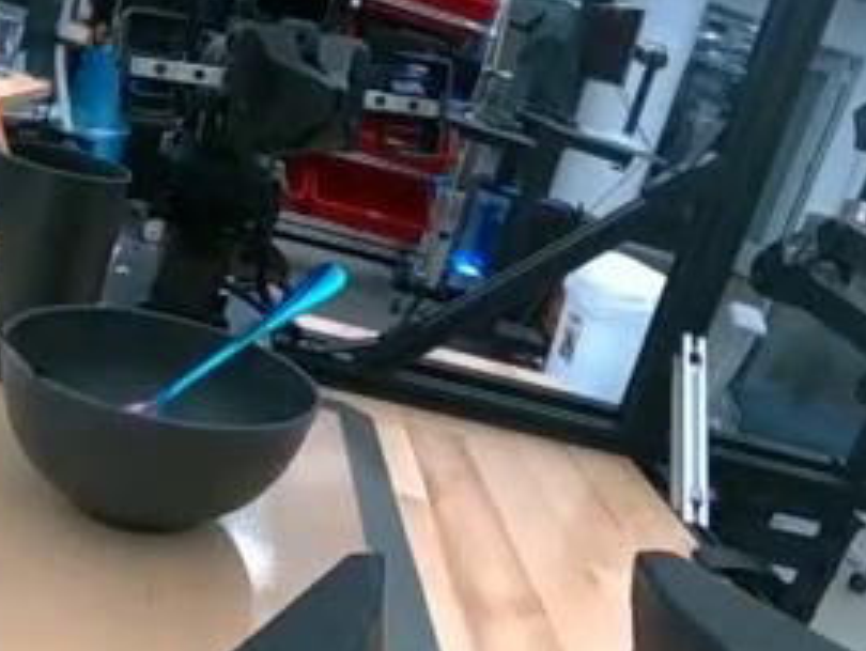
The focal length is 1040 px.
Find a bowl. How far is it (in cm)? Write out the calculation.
Position in the image: (152, 469)
Endpoints: (9, 399), (300, 447)
Apparent span = √((300 - 9)² + (447 - 399)²) = 295 px
Real span ≈ 12.6 cm
Depth = focal length · real span / apparent span = 1040 · 12.6 / 295 = 44.4 cm
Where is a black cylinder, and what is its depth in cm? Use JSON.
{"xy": [52, 187], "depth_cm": 55.5}
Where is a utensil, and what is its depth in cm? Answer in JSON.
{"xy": [267, 325], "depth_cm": 54.5}
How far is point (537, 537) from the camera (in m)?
0.626
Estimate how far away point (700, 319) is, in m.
0.793
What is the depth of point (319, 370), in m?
0.768
